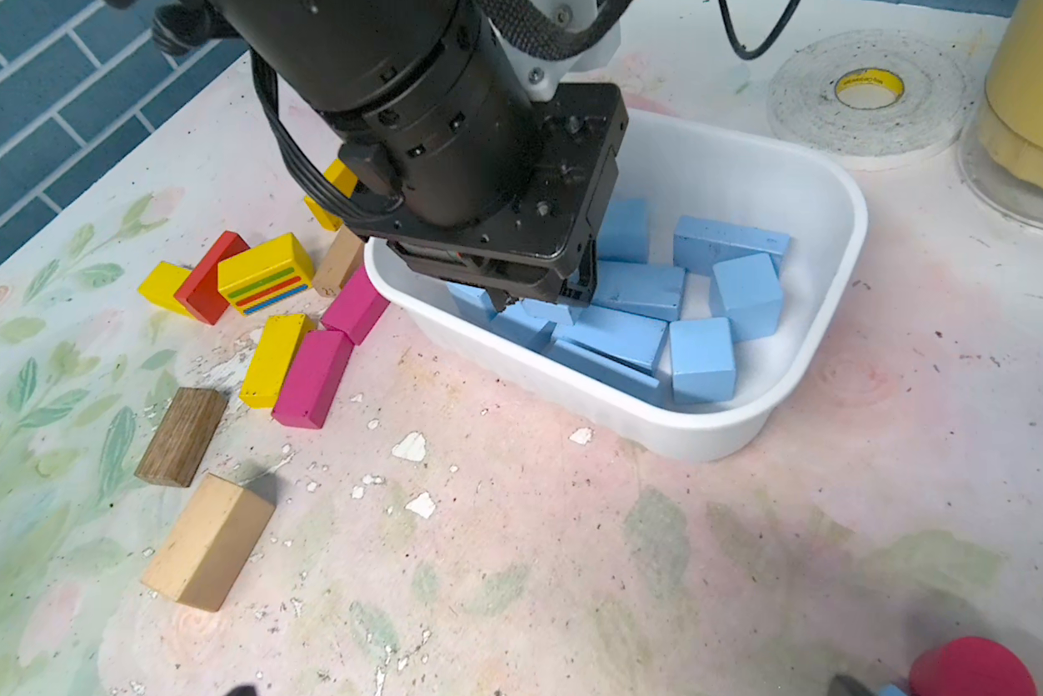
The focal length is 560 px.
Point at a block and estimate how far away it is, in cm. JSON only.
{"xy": [196, 567], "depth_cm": 29.1}
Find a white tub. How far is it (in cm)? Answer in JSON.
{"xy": [706, 171], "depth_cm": 32.6}
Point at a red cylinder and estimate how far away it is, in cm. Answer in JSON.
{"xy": [973, 685], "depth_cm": 19.8}
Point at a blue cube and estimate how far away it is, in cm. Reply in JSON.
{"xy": [746, 289], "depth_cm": 29.4}
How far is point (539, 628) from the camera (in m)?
0.268
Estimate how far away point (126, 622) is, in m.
0.317
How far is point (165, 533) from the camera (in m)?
0.342
